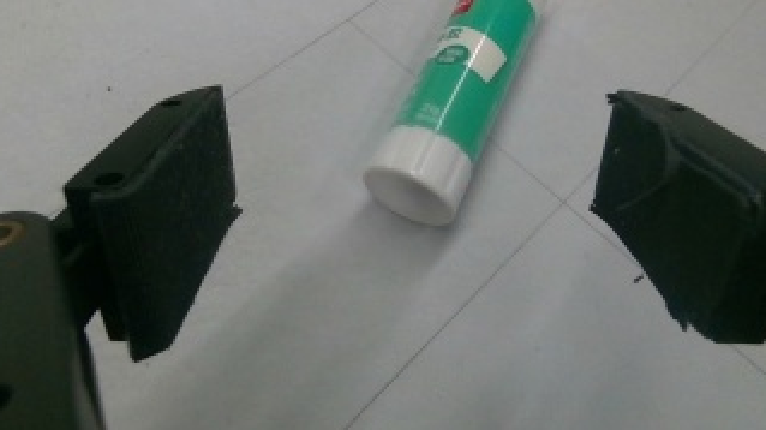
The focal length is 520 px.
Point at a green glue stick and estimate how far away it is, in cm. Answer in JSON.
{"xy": [419, 171], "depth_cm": 12.4}
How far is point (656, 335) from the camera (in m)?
0.131
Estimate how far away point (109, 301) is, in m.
0.076
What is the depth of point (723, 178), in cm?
7.3
